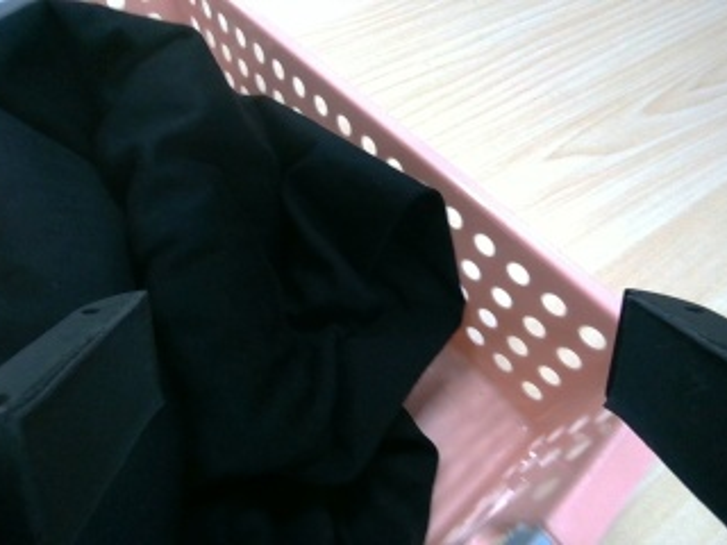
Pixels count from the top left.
The black cloth at pixel 237,282 and the spot at 157,53 are 8.5 cm apart.
In this photo, of the black cloth at pixel 237,282 and the pink basket wall at pixel 530,307, the more distant one is the pink basket wall.
The camera is separated from the spot at 425,225 by 17.9 cm.
The depth of the spot at 216,348 is 13.4 cm.
Measured point to point, the spot at 216,348 and the pink basket wall at pixel 530,307 are 10.4 cm apart.
The z-distance from the camera to the spot at 82,296 is 12.2 cm.
The range from the camera to the spot at 473,482 is 19.4 cm.
When the spot at 157,53 and the spot at 646,94 are compared by camera distance, the farther is the spot at 646,94.
